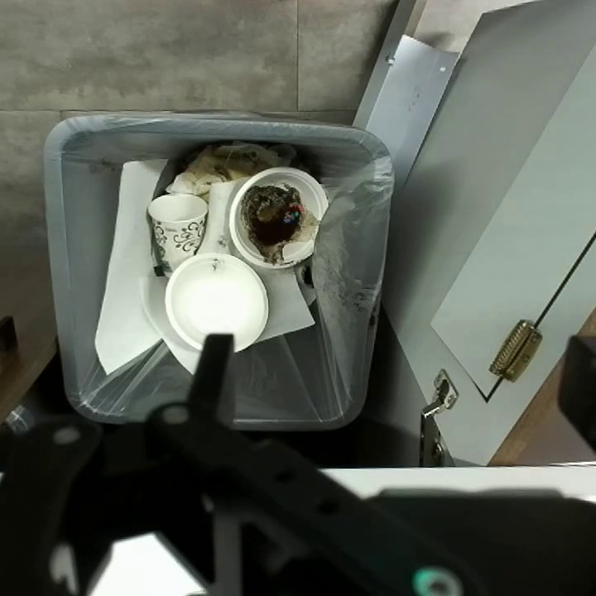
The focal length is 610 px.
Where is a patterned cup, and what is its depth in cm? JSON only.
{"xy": [176, 209], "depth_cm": 90.7}
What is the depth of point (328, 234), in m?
0.775
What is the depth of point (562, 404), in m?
0.161
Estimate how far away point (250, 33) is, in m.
1.138
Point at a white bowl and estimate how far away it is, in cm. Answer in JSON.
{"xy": [217, 292], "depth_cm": 93.0}
